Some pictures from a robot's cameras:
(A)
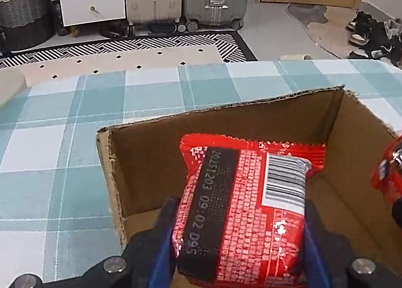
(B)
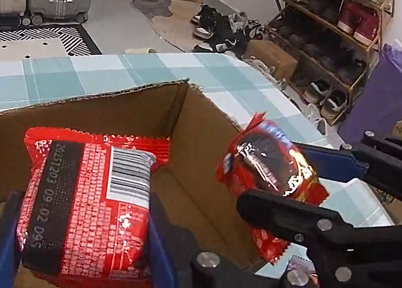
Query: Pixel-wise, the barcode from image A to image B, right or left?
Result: left
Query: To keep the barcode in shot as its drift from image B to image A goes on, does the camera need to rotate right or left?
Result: right
